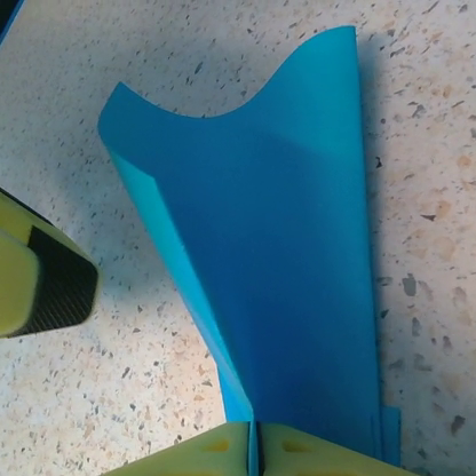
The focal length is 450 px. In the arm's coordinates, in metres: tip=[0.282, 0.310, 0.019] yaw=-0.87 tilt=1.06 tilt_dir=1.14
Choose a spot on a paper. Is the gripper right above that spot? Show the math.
Paper: pixel (276, 263)
Where the gripper would land: (289, 449)
Offset right in the image ≈ 0.001 m
Offset up in the image ≈ 0.046 m
Image right, in the arm's axes = (cos(yaw), sin(yaw)) = (cos(-0.87), sin(-0.87)) = (0.645, -0.764)
Image up, in the arm's axes = (-sin(yaw), cos(yaw)) = (0.764, 0.645)
Move = offset right · image right + offset up · image up = 0.001 · (0.645, -0.764) + 0.046 · (0.764, 0.645) = (0.036, 0.029) m
New position = tip + move = (0.282, 0.310) + (0.036, 0.029) = (0.318, 0.339) m
Length of the move = √(0.036² + 0.029²) = 0.046 m
Lined up (within 0.02 m)? 0.046 ≥ 0.02, so no
